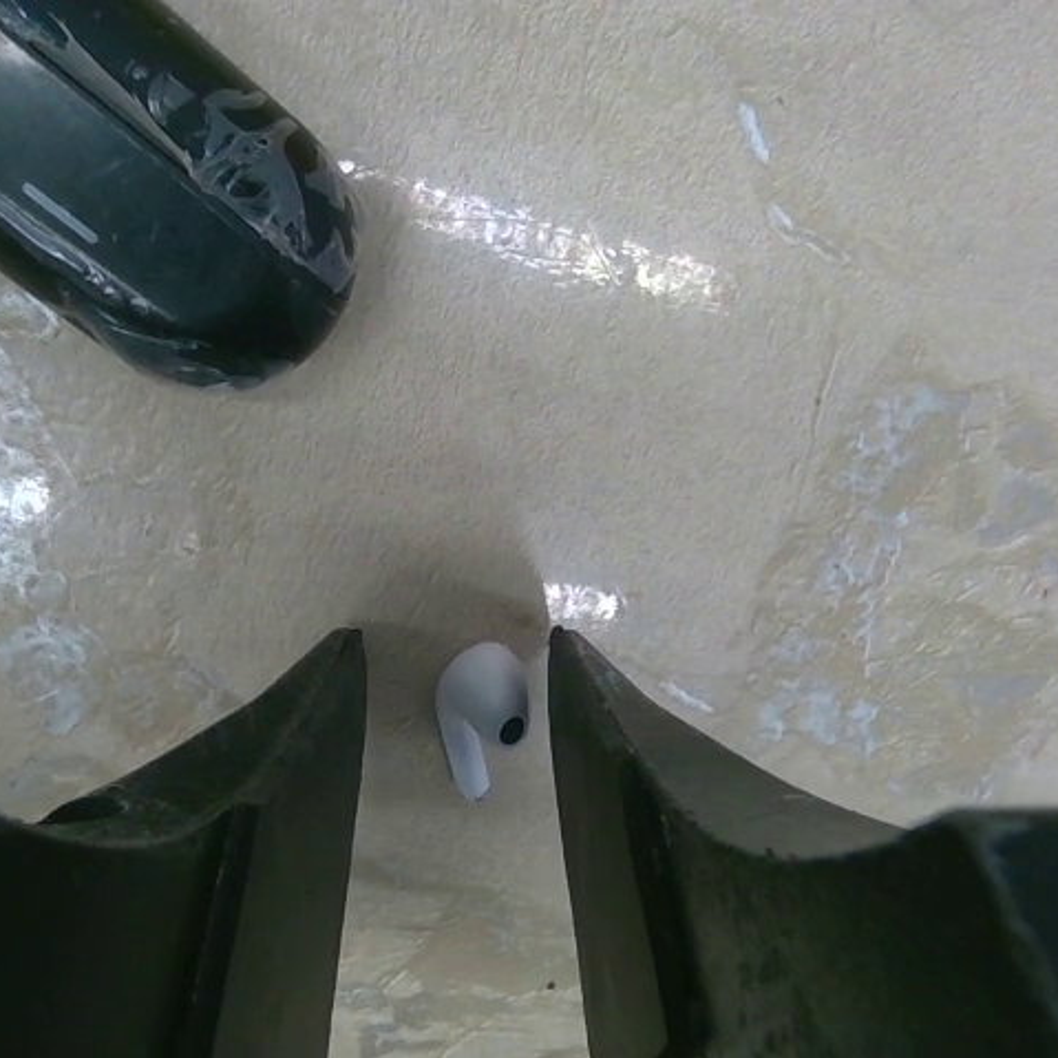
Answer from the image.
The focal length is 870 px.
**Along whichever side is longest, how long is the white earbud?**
1.2 in

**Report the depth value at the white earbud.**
6.0 in

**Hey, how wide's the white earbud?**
0.6 in

